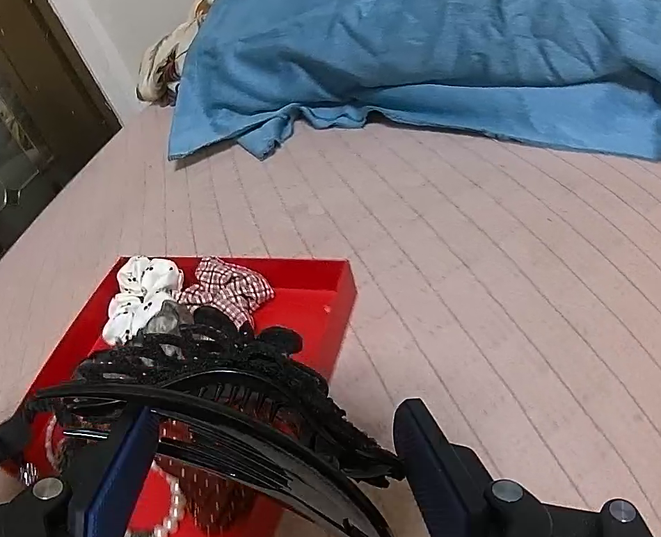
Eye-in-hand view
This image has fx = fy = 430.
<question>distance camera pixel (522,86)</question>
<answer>42.3cm.</answer>
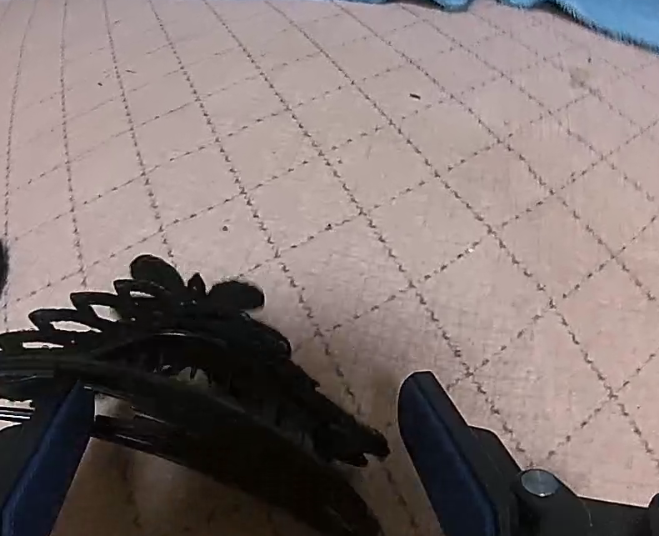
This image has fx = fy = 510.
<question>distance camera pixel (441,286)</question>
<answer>15.6cm.</answer>
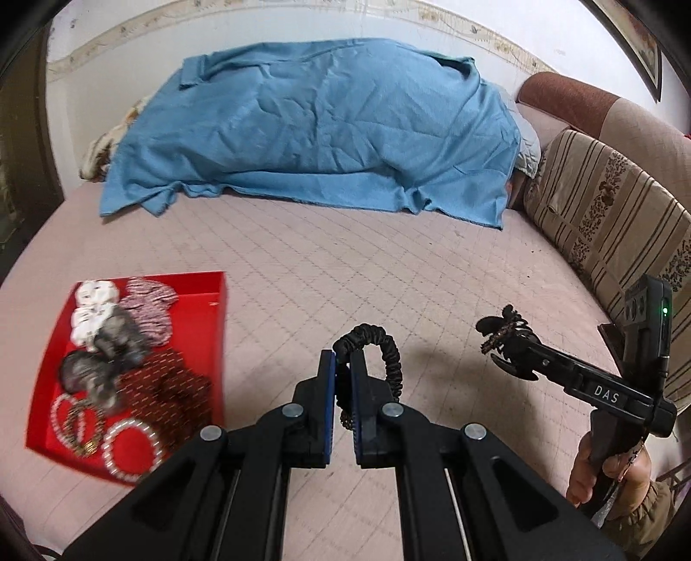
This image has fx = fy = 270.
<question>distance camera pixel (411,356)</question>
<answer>27.8cm.</answer>
